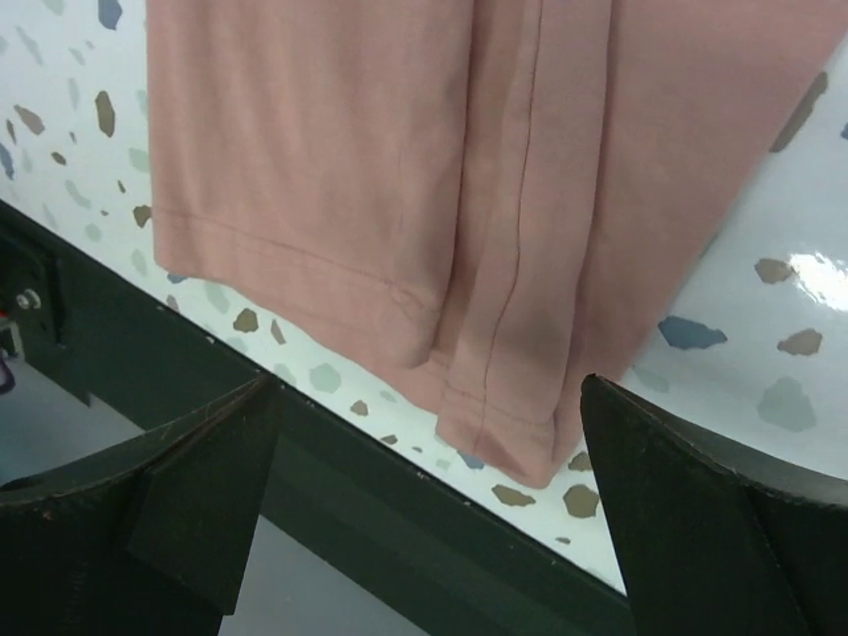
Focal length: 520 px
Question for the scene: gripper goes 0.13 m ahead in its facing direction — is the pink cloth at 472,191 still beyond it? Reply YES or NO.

NO

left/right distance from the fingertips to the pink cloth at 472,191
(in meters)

right by 0.014

